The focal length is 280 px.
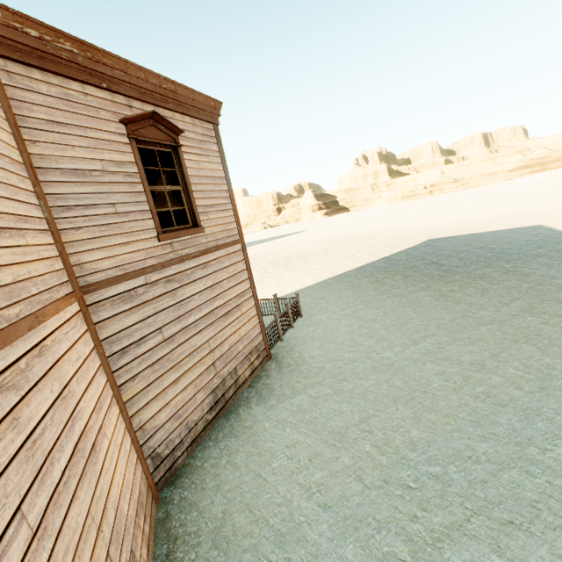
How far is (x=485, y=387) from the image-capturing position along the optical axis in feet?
18.5

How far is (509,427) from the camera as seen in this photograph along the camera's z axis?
4684 millimetres

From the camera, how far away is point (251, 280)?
26.0ft

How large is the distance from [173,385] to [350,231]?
118 ft

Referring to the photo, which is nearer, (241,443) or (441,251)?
(241,443)

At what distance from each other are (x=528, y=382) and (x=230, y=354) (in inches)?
246

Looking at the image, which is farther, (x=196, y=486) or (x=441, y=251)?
(x=441, y=251)

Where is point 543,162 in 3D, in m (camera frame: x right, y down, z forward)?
(68.32, -30.68, 73.00)

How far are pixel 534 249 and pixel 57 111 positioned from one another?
1839 centimetres

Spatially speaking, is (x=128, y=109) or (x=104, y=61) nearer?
(x=104, y=61)

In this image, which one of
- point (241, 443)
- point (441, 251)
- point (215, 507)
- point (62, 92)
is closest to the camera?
point (62, 92)

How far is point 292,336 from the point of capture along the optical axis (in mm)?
9750

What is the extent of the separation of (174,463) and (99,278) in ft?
11.7

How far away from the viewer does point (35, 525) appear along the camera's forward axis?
78.5 inches

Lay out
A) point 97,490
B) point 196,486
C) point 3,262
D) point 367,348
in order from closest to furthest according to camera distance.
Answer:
point 3,262, point 97,490, point 196,486, point 367,348

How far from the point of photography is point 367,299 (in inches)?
463

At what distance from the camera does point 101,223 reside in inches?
169

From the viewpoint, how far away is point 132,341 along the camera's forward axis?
4.59m

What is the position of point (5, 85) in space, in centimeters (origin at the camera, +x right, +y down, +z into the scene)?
(-333, -236, 339)

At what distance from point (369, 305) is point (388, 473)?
289 inches

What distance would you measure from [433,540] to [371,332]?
19.0 feet

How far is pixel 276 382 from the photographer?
7.30 metres

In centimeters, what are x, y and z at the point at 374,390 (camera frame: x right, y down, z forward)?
(208, 243, 624)
